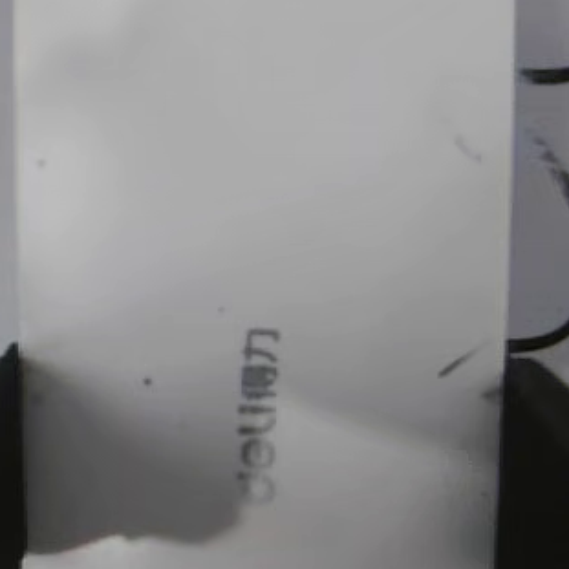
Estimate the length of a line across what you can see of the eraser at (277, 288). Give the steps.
True size ~ 6.1 cm
Endpoints: (19, 288), (507, 288)
Apparent size = 507 - 19 = 488 px
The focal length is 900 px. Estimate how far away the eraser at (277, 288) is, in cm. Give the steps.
Distance from the camera = focal length * true size / apparent size = 900 * 6.1 / 488 = 11.2 cm
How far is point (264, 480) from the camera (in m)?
0.112
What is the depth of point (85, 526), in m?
0.113
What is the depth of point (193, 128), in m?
0.111
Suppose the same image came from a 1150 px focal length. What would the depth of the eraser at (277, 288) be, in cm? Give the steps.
Distance from the camera = focal length * true size / apparent size = 1150 * 6.1 / 488 = 14.4 cm
